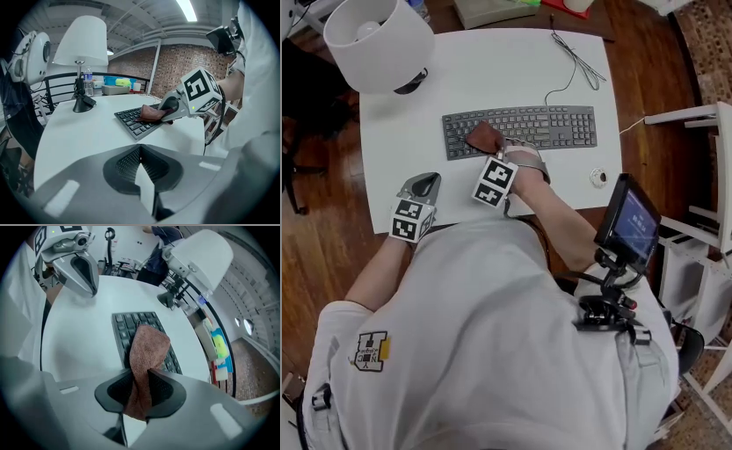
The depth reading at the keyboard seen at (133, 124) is 0.197 m.
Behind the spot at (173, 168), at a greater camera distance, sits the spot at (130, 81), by 0.694 m.
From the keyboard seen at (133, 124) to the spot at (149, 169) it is 0.131 m.
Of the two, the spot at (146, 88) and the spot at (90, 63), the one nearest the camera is the spot at (90, 63).
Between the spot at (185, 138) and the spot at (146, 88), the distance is 2.622 m.
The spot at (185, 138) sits 0.192 m from the camera.
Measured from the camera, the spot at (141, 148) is 0.099 m away.
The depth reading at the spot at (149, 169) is 0.080 m.
